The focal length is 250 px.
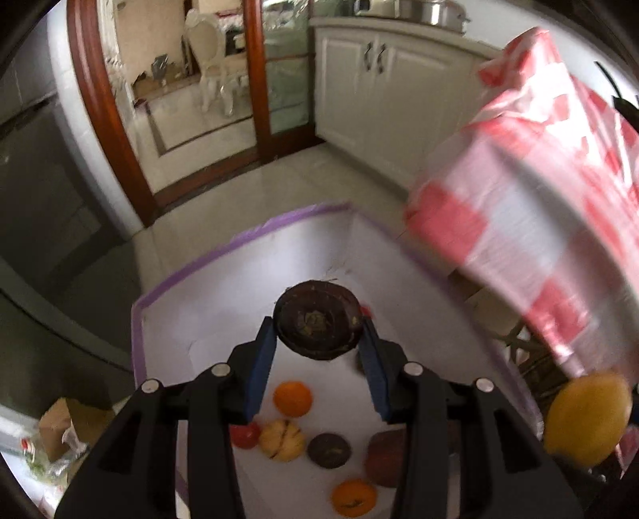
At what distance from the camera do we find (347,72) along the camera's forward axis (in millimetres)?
844

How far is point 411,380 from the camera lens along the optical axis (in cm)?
7.3

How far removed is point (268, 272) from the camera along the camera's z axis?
26.8cm

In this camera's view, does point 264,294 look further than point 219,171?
No

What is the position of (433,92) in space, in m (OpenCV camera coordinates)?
(0.387, -0.575, 0.615)

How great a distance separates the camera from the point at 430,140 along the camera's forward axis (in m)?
0.751

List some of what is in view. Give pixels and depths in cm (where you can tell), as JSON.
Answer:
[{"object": "reddish-brown fruit", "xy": [385, 459], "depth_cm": 16.5}, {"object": "red-and-white checked plastic bag", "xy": [531, 224]}, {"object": "dark purple round fruit", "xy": [328, 450], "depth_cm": 18.5}, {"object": "small orange citrus", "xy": [292, 398], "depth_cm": 21.3}, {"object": "small red round fruit", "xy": [245, 435], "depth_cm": 18.9}]

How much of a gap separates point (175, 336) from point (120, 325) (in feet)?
2.675

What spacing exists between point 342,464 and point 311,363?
12.0 centimetres

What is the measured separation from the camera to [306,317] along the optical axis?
4.33 inches

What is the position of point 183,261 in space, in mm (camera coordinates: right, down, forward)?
(-557, -6, 912)

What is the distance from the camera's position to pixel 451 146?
150 mm

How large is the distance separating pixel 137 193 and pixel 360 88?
114.1 centimetres

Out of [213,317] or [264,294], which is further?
[264,294]

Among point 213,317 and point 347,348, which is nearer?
point 347,348

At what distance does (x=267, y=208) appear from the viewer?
3.550 feet

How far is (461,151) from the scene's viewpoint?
0.134m

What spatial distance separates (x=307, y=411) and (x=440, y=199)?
0.225m
